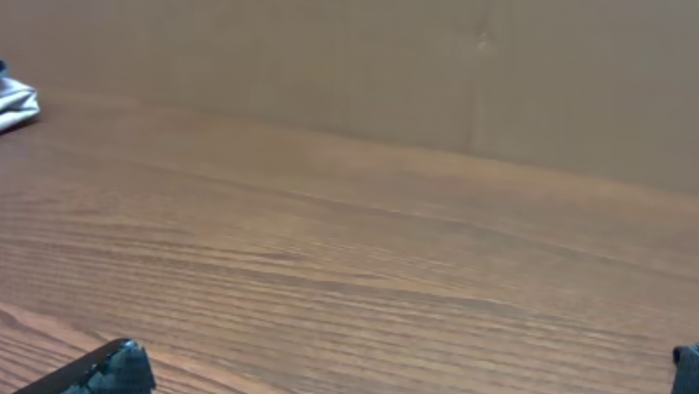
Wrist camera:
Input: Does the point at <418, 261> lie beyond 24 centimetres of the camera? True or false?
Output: True
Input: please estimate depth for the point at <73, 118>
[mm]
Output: Depth: 706 millimetres.
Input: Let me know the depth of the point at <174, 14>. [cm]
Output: 69.0 centimetres or so.
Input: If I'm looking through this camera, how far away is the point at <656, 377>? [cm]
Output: It's about 34.1 centimetres away.
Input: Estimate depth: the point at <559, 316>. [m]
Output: 0.393 metres from the camera.
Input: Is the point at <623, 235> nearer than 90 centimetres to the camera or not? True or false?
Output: True
